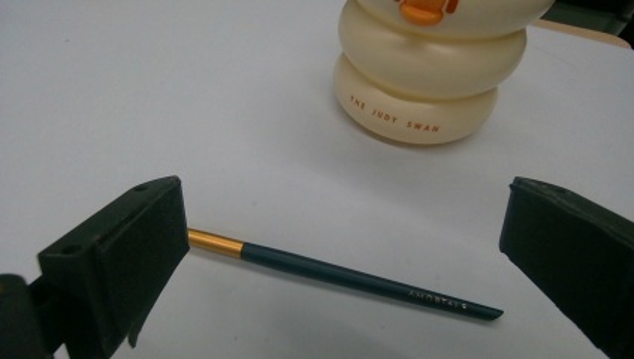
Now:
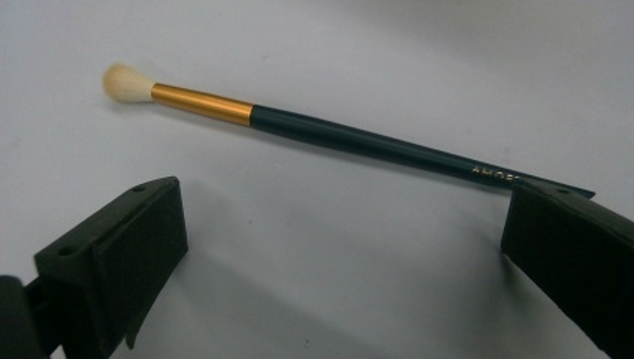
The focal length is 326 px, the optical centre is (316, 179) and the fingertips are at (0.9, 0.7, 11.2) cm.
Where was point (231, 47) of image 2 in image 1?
[229, 195]
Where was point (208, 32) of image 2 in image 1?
[213, 184]
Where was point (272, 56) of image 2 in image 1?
[260, 202]
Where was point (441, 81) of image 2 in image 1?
[385, 221]
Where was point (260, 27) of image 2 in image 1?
[252, 180]
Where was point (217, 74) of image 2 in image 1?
[217, 216]
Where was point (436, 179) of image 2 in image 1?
[383, 301]
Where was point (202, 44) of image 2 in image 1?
[207, 193]
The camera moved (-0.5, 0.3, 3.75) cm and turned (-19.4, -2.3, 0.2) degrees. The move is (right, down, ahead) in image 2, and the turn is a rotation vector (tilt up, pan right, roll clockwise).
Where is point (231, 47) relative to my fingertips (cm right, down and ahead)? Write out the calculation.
Same point in image 1: (229, 195)
Lens distortion: small
Corrected for the turn = (229, 195) rotated by (19.4, 2.3, -0.2) degrees = (240, 83)
Parallax in y = 83 − 47 = 36 px
Pixels from centre = 83 − 179 = -96 px
Depth = (focal length × move down − pixels from centre × move ahead) / parallax = (326 × 0.3 − (-96) × 3.75) / 36 = (97.8 − (-360)) / 36 = 457.8 / 36 = 12.7 cm
Right of the camera = (x − centre x) × depth / focal length = (231 − 316) × 12.7 / 326 = -3.3 cm
Down from the camera = (y − centre y) × depth / focal length = (47 − 179) × 12.7 / 326 = -5.1 cm
Offset = (right, down, depth) − fingertips = (-3.3, -5.1, 12.7) − (0.9, 0.7, 11.2) = (-4.2, -5.8, 1.5) cm
Between the fingers? no
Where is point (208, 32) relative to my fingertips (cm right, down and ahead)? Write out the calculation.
Same point in image 1: (213, 184)
Lens distortion: small
Corrected for the turn = (213, 184) rotated by (19.4, 2.3, -0.2) degrees = (222, 71)
Parallax in y = 71 − 32 = 39 px
Pixels from centre = 71 − 179 = -108 px
Depth = (focal length × move down − pixels from centre × move ahead) / parallax = (326 × 0.3 − (-108) × 3.75) / 39 = (97.8 − (-405)) / 39 = 502.8 / 39 = 12.9 cm
Right of the camera = (x − centre x) × depth / focal length = (208 − 316) × 12.9 / 326 = -4.3 cm
Down from the camera = (y − centre y) × depth / focal length = (32 − 179) × 12.9 / 326 = -5.8 cm
Offset = (right, down, depth) − fingertips = (-4.3, -5.8, 12.9) − (0.9, 0.7, 11.2) = (-5.2, -6.5, 1.7) cm
Between the fingers? no
